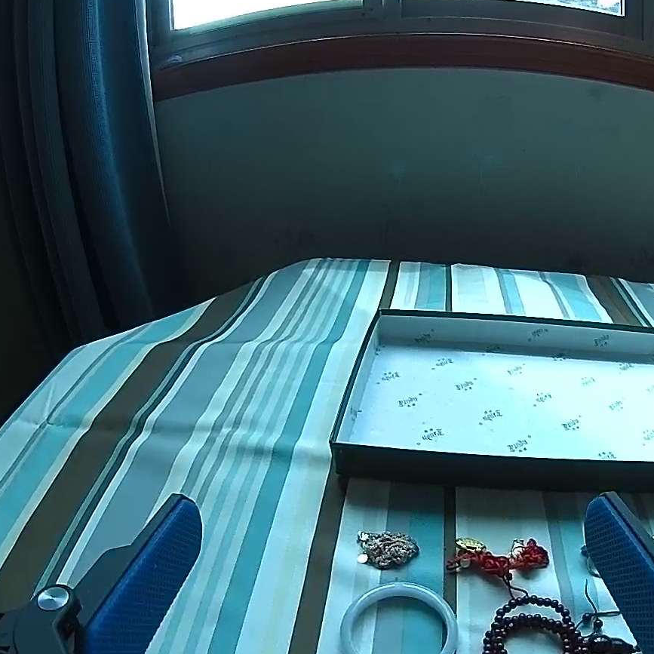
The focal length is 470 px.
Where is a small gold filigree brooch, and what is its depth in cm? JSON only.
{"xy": [386, 548], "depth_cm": 29.2}
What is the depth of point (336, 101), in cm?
78.3
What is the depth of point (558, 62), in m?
0.688
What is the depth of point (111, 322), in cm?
80.8
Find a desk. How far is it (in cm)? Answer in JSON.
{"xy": [243, 425], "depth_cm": 40.3}
